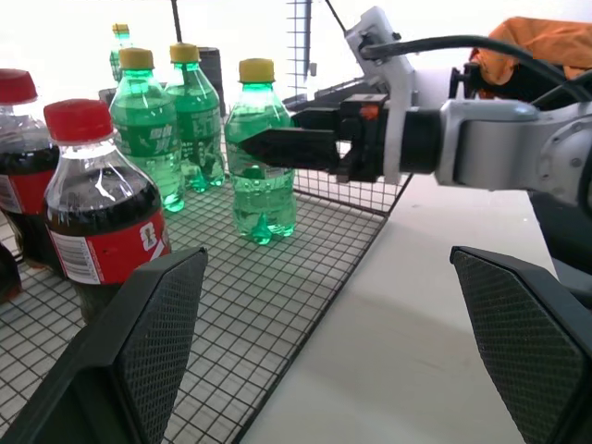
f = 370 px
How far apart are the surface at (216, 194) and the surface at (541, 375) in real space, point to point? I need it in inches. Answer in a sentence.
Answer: The surface at (541, 375) lies at a distance from the surface at (216, 194) of about 15.8 in.
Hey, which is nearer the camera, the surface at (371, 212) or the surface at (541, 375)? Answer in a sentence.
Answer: Of the surface at (371, 212) and the surface at (541, 375), the lower depth value goes to the surface at (541, 375).
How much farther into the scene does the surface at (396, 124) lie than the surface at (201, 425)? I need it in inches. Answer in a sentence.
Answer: Compared with the surface at (201, 425), the surface at (396, 124) is farther from the lens by 1.4 in.
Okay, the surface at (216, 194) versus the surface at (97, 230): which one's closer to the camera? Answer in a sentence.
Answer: When the surface at (216, 194) and the surface at (97, 230) are compared by distance to the camera, the closer is the surface at (97, 230).
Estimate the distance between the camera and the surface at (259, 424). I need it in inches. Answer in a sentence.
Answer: In camera coordinates, the surface at (259, 424) has a depth of 8.0 in.
